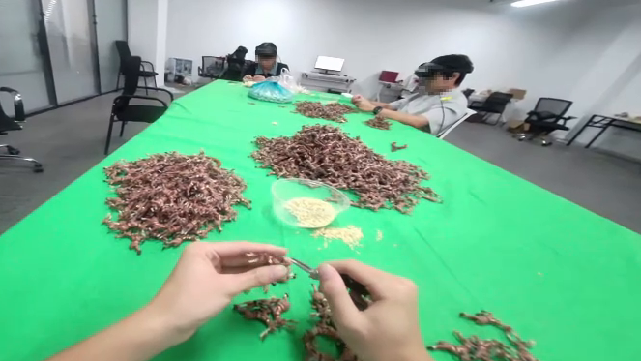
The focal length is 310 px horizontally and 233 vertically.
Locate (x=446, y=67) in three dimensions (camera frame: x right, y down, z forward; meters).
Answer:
(0.724, -0.907, 2.044)

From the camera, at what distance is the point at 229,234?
0.470 meters

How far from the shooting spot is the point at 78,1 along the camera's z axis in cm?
481.5

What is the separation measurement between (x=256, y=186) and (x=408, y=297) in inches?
16.91

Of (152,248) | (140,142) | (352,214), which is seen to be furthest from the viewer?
(140,142)

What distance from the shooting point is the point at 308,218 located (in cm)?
56.0

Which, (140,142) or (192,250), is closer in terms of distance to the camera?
(192,250)

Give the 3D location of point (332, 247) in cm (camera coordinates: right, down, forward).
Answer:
(1.5, 14.2, 51.5)

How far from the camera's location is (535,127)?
803.1 cm

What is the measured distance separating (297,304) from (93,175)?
49.1cm

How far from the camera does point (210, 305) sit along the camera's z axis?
23.9 centimetres

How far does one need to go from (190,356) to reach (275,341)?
0.285ft

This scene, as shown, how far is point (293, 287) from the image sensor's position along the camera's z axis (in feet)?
1.316

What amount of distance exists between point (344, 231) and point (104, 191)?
436 millimetres

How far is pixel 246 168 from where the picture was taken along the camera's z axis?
2.408ft

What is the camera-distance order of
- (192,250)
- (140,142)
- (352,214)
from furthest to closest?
(140,142) > (352,214) > (192,250)

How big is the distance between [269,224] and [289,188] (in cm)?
15.9

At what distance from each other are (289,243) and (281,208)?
0.098m

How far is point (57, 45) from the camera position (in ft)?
15.110

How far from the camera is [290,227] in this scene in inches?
20.92

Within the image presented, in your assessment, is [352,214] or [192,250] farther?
[352,214]

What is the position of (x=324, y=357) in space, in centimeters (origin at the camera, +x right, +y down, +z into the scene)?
(0.1, 22.7, 31.7)
